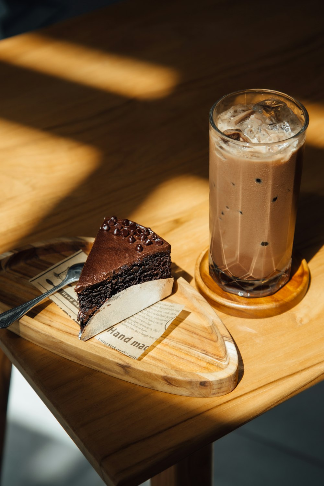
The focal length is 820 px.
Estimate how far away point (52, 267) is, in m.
0.672
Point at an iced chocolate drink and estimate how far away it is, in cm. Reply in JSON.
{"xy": [254, 189], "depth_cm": 58.1}
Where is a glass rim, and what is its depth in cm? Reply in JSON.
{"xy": [260, 143], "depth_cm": 55.8}
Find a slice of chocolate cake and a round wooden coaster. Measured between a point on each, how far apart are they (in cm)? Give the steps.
Slice of chocolate cake: at (120, 263), depth ≈ 62.8 cm
Round wooden coaster: at (258, 302), depth ≈ 64.2 cm
Offset in the image plane ≈ 11.1 cm
Depth offset = 64.2 - 62.8 = 1.4 cm
Distance = √(offset in the image plane² + depth offset²) = √(11.1² + 1.4²) = 11.2 cm
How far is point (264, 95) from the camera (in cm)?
62.3
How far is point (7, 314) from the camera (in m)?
0.622
